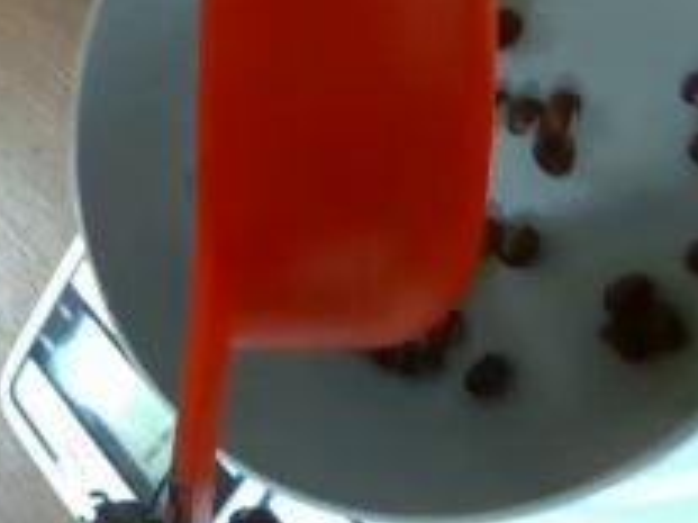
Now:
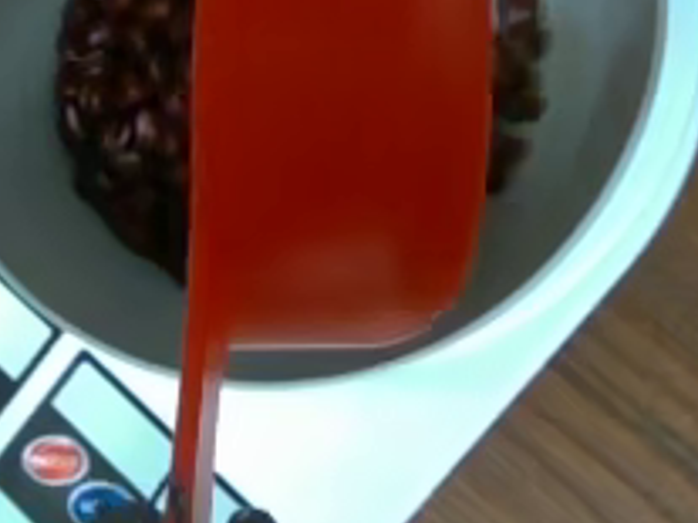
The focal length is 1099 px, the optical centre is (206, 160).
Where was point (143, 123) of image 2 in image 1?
hidden
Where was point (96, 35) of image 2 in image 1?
hidden
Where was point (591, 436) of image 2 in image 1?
out of view
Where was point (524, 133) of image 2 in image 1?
out of view
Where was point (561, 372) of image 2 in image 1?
out of view
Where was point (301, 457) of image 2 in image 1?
out of view
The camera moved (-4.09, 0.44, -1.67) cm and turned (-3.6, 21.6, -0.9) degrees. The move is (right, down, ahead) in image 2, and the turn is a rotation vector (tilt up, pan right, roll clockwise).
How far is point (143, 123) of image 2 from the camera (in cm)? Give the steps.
In image 1: hidden, so can't triangulate
Depth ≈ 20.7 cm
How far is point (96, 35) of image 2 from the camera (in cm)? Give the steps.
In image 1: hidden, so can't triangulate
Depth ≈ 21.3 cm
